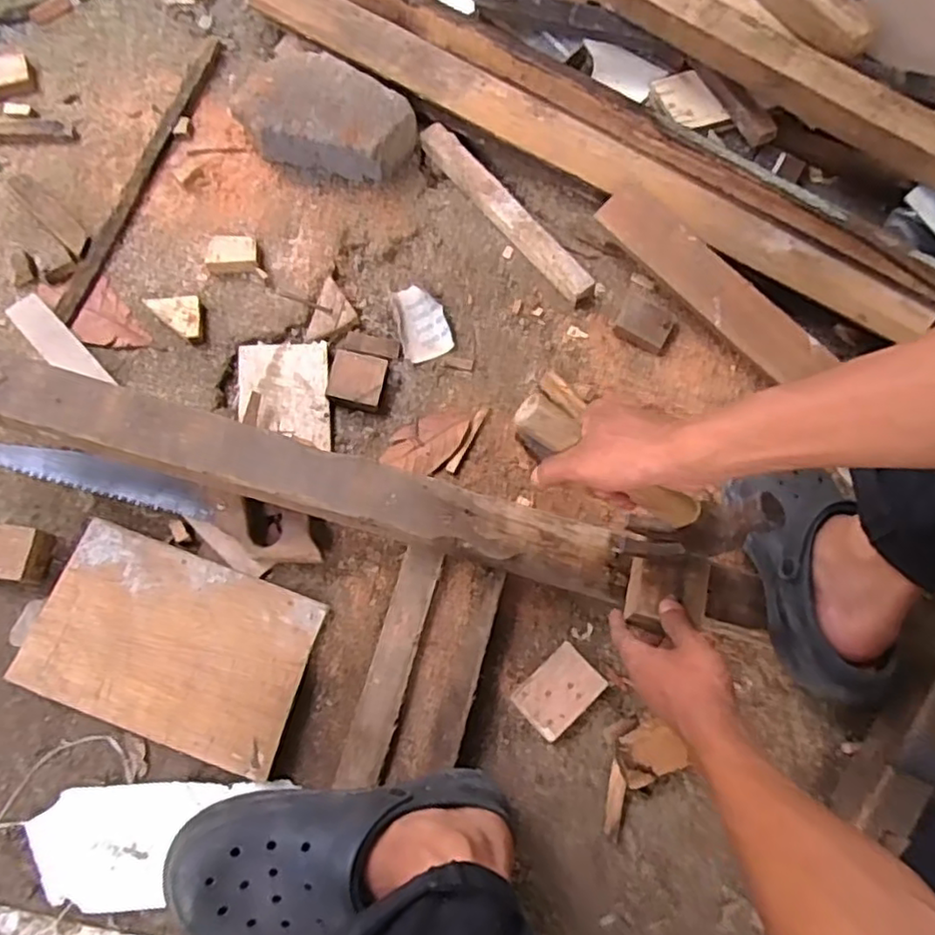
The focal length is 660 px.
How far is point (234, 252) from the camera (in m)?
0.780
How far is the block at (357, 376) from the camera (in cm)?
75.2
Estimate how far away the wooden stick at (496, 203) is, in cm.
81.5
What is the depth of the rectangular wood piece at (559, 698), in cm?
64.7
